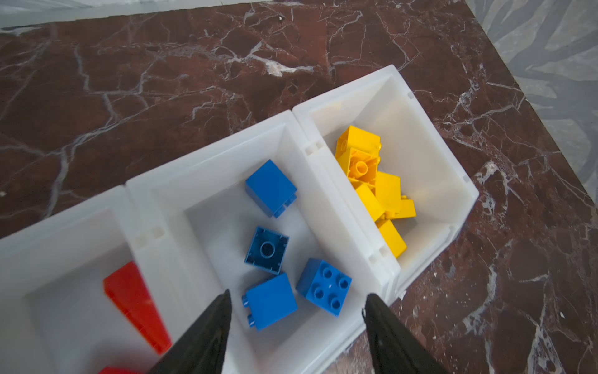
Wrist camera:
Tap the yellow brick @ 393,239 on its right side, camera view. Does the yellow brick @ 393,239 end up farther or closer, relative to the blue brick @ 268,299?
Closer
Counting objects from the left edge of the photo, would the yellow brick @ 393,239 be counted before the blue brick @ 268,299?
No
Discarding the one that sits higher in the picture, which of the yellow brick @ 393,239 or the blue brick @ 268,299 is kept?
The blue brick
